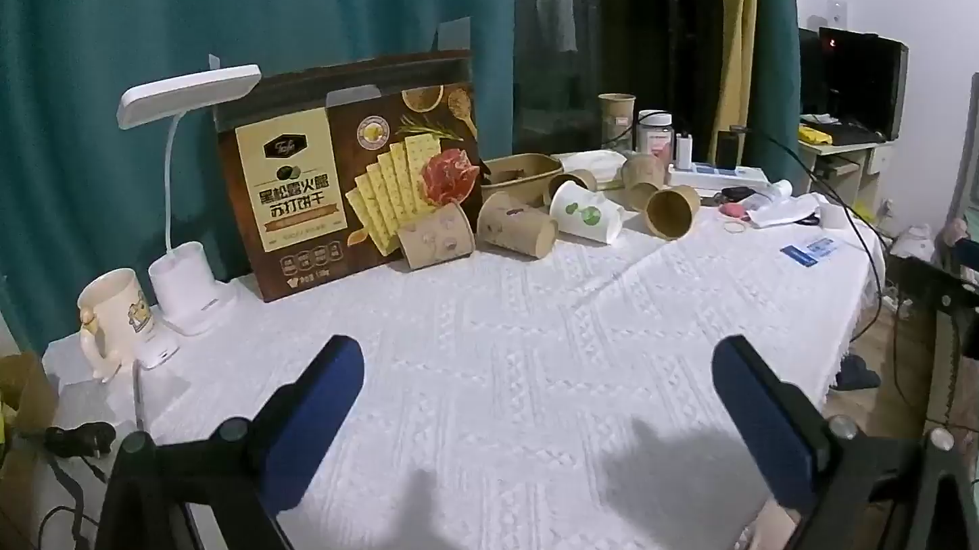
I'm wondering whether the brown paper cup at pixel (437, 237) is less wide than 40 millimetres. no
What's the biggest dimension of the brown paper cup at pixel (437, 237)? Best guess, 89 millimetres.
From this vantage point, how far off is the white lamp at pixel (193, 301)? About 379 millimetres from the camera.
